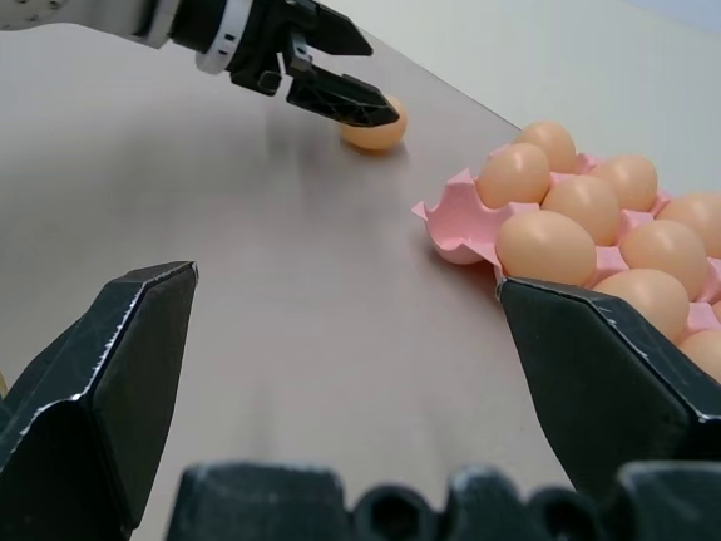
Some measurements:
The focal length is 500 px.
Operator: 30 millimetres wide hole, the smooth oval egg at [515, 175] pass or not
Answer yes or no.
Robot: no
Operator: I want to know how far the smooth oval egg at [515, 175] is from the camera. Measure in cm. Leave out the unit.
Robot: 28.6
